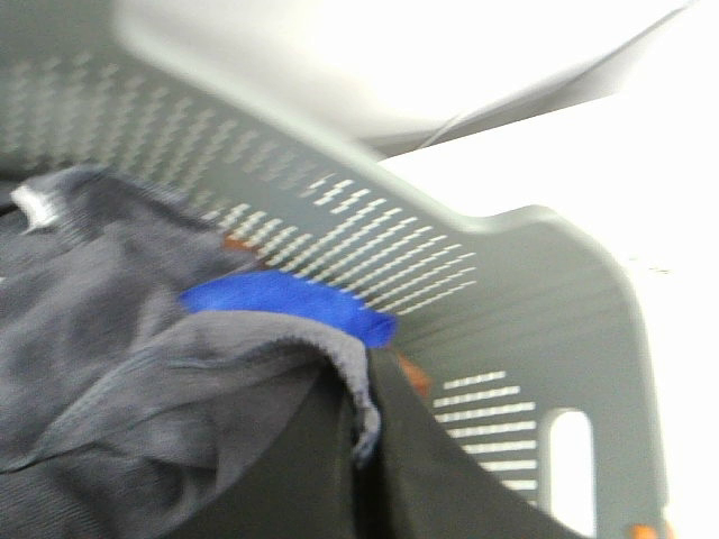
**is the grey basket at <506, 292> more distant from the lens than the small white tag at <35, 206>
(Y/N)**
Y

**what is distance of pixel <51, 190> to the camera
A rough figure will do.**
27 centimetres

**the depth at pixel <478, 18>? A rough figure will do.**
42 centimetres

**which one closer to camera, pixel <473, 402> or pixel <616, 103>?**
pixel <473, 402>

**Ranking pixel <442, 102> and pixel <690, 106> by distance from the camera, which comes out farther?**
pixel <690, 106>

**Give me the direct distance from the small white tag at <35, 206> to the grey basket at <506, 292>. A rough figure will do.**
25 centimetres

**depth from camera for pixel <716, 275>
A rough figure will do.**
76 centimetres

